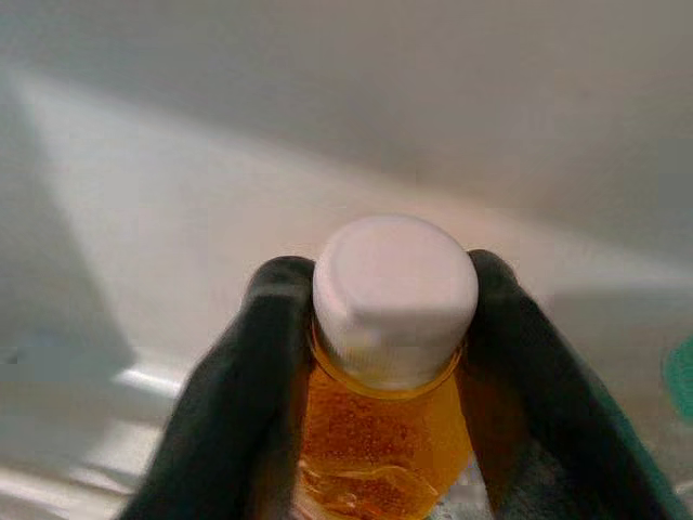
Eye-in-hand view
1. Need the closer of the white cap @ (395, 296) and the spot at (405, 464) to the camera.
The white cap @ (395, 296).
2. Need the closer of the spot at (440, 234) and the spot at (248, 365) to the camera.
The spot at (248, 365).
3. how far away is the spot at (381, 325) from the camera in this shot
0.069 metres.
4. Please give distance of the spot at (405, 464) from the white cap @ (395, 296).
0.048 metres.
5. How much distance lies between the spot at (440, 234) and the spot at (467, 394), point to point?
0.030 metres.
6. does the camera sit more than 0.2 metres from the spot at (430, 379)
Nope.
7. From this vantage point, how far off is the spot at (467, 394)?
0.080 metres.
